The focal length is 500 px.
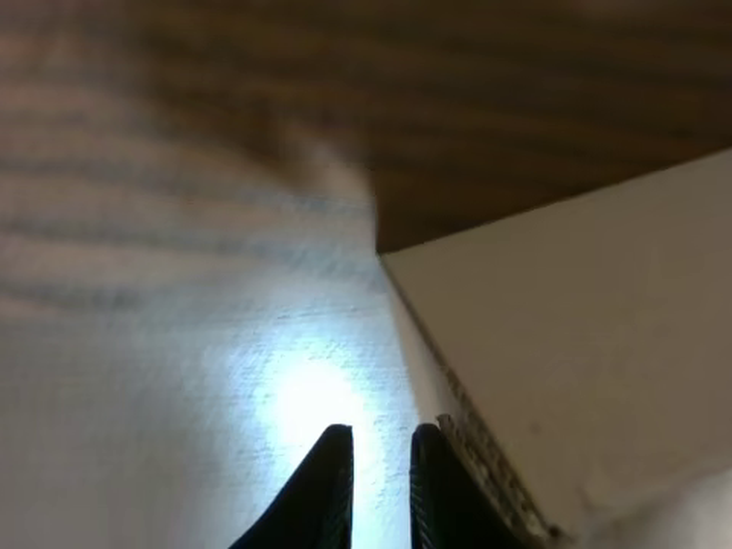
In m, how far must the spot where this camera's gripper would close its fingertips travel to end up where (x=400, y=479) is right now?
0.095

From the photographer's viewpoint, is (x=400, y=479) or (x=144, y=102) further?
(x=400, y=479)

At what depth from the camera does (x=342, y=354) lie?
0.157 m

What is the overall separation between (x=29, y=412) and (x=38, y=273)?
0.141ft

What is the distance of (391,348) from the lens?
15.9 centimetres

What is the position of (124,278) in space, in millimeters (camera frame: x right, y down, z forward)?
(-65, 1, 135)

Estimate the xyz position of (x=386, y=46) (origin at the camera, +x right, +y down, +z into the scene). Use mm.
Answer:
(5, -59, 127)

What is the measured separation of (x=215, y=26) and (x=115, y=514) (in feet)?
0.492

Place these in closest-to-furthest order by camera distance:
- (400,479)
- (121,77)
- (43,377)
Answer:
(121,77)
(43,377)
(400,479)

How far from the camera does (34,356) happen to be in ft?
0.451

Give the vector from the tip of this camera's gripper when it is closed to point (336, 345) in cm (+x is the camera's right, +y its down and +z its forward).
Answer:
(-1.1, -1.2, 6.0)

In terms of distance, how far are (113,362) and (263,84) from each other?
0.289ft

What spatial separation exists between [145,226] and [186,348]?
0.037 m

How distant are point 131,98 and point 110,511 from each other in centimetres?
12.8

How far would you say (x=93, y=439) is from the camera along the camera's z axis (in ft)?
0.491

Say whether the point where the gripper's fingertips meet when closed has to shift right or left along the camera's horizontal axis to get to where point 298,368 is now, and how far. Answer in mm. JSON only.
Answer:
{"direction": "left", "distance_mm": 22}

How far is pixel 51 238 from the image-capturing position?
128 millimetres

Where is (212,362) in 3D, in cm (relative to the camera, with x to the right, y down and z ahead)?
(-4.6, 2.6, 14.9)

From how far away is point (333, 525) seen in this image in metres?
0.069

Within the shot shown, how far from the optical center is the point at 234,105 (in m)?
0.125

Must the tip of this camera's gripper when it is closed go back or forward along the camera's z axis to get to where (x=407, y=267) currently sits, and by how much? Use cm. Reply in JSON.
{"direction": "forward", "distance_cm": 4.0}

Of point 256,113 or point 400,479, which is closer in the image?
point 256,113

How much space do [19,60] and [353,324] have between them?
4.19 inches

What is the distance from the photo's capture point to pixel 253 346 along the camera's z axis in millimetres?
149

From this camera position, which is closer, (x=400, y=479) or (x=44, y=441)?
(x=44, y=441)

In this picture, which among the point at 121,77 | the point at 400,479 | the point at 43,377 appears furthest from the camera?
the point at 400,479

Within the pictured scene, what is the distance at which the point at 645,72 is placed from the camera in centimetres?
14.3
